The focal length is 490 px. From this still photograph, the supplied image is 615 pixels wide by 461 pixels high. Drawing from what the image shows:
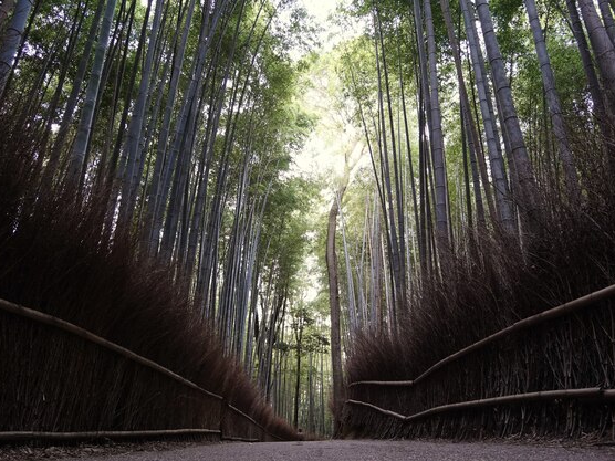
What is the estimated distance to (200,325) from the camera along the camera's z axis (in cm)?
371

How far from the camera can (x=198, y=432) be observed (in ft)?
12.3

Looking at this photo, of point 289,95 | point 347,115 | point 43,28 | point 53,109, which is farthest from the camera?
point 347,115

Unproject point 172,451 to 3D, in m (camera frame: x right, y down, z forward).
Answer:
(-0.68, 1.12, 2.46)

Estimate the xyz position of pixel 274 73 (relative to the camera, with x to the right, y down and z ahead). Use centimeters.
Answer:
(-48, -232, 725)

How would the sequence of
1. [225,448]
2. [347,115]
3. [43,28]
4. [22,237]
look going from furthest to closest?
[347,115] → [43,28] → [225,448] → [22,237]

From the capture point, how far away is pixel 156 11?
374 cm

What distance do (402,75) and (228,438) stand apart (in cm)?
455

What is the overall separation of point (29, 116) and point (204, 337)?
7.67 ft

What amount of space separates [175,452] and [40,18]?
5.01 metres

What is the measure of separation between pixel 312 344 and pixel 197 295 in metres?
12.6

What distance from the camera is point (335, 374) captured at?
28.5 feet

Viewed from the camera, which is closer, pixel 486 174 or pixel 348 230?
pixel 486 174

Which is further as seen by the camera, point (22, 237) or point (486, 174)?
point (486, 174)

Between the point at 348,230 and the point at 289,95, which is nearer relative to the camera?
the point at 289,95

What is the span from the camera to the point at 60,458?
1.73 m

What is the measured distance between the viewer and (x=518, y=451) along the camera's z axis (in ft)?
5.37

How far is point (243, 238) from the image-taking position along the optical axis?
8.11m

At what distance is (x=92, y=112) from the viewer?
2857mm

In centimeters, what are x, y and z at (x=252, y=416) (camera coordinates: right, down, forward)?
(-76, 259, 682)

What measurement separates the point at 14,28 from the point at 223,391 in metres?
3.58

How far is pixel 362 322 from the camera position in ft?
31.1

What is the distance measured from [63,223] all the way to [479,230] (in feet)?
6.75
